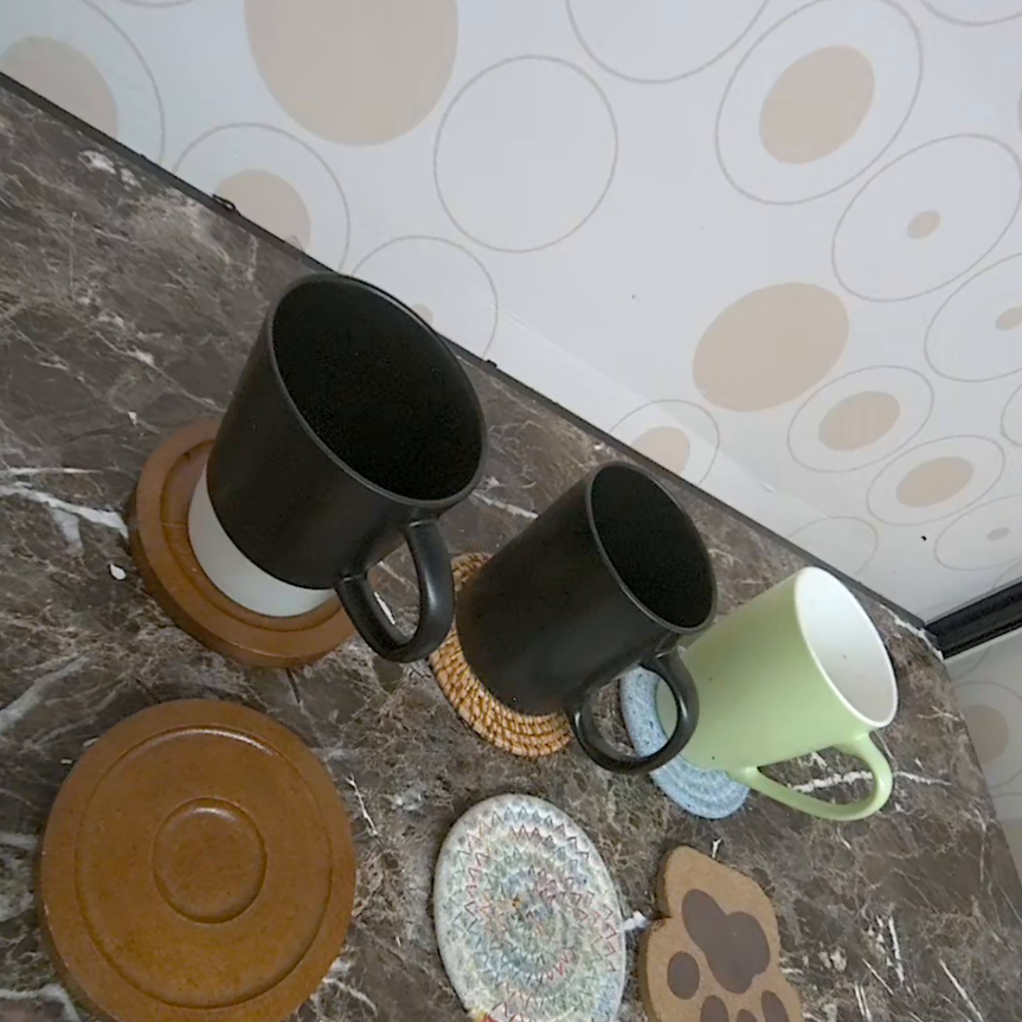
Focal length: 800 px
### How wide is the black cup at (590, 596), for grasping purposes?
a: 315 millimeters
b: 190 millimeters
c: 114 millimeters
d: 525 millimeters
c

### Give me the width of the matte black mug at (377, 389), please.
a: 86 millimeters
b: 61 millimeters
a

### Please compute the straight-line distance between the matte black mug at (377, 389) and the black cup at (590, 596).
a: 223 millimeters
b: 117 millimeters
b

